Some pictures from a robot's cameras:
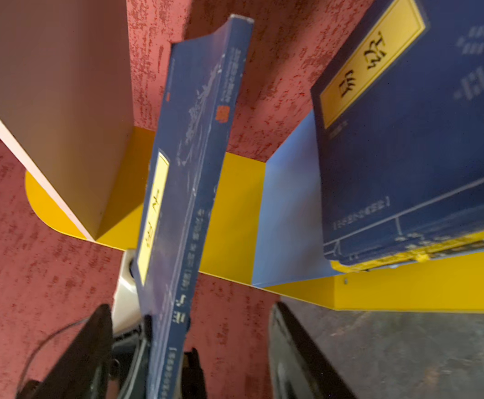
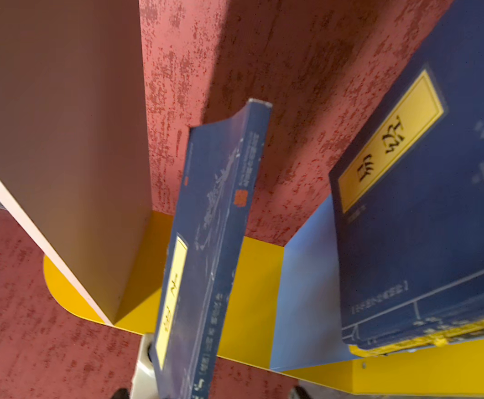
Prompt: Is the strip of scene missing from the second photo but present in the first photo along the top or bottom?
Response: bottom

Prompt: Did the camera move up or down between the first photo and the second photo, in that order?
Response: up

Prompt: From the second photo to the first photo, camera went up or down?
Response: down

